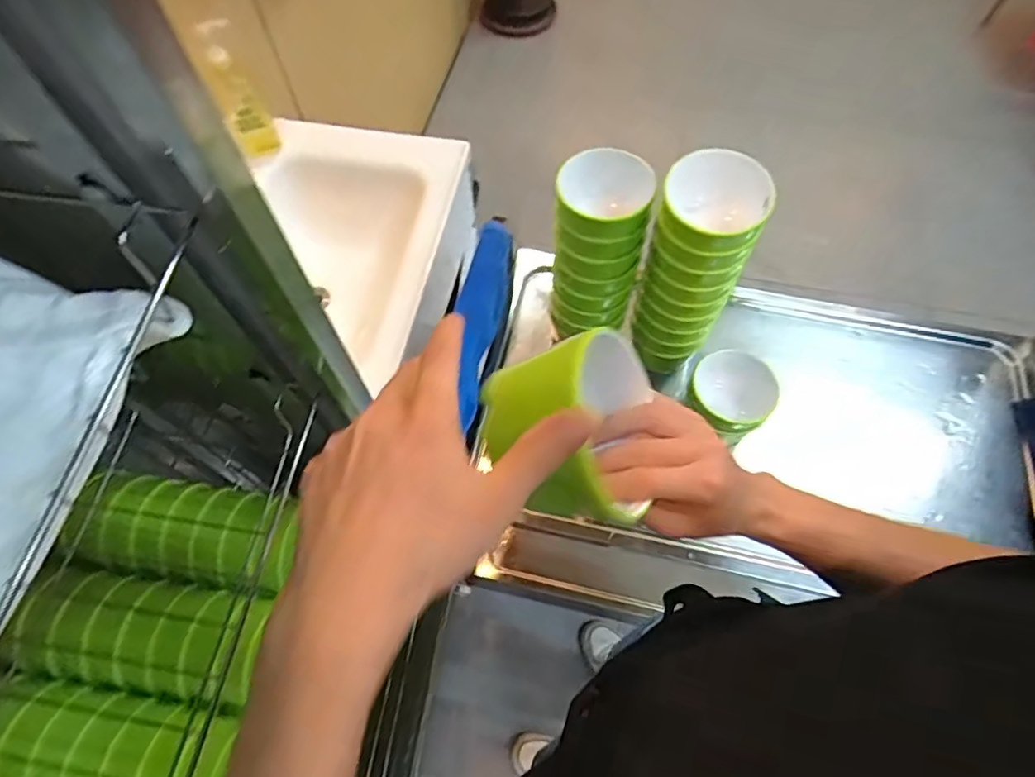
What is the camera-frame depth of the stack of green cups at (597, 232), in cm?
71.4
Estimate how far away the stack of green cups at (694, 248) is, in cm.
69.0
